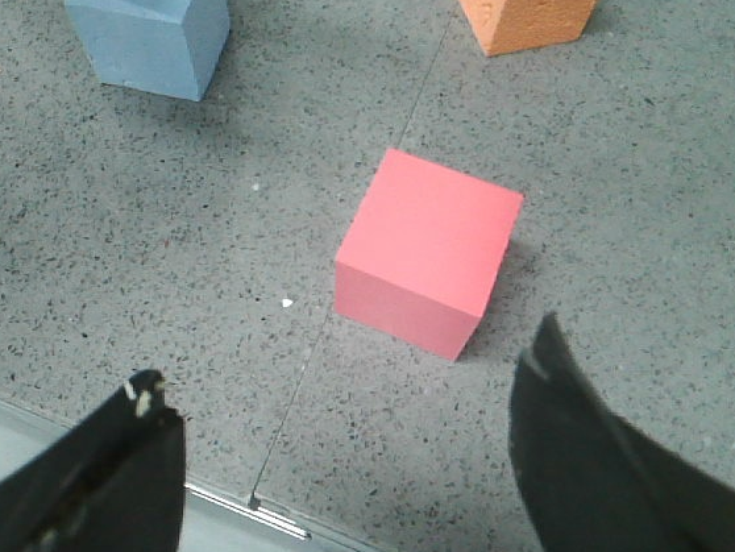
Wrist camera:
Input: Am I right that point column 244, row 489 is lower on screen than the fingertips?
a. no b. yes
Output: b
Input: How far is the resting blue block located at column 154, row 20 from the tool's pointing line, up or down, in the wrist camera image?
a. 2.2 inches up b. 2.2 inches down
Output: a
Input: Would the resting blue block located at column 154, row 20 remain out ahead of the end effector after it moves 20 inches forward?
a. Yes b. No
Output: b
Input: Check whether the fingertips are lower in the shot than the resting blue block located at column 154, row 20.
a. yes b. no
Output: a
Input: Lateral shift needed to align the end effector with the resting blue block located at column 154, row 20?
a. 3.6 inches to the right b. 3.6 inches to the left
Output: b
